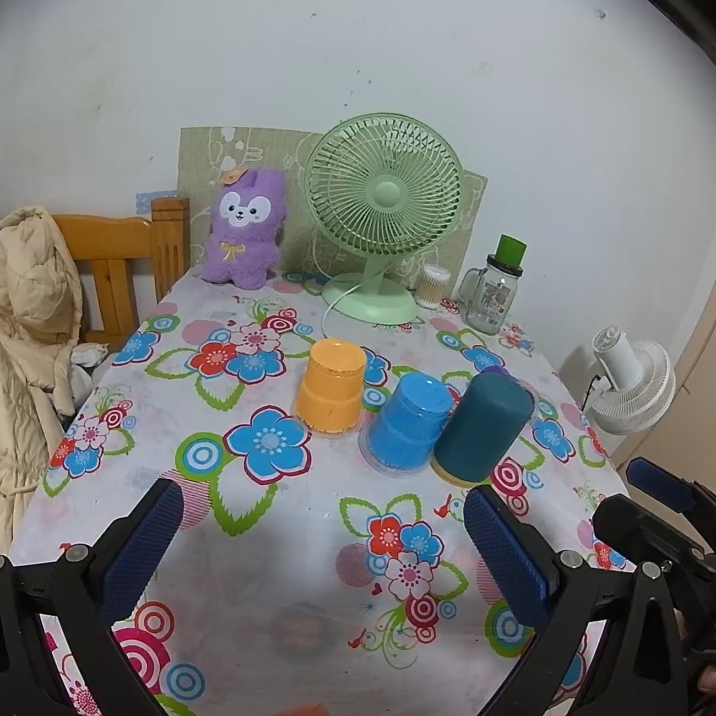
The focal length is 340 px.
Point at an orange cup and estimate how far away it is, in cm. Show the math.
Location: (331, 384)
Opposite edges: (323, 433), (340, 340)
Span in pixels = sqrt((340 - 323)^2 + (433 - 340)^2) = 95 px
Real span ≈ 9.4 cm
Distance from the camera = focal length * real span / span in pixels = 340 * 9.4 / 95 = 33.6 cm
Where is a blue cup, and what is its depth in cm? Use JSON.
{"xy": [410, 422], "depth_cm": 28.7}
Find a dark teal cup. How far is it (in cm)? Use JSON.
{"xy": [482, 429], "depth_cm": 27.0}
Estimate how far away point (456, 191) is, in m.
0.39
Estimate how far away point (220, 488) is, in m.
0.28
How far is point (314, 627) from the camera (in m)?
0.20
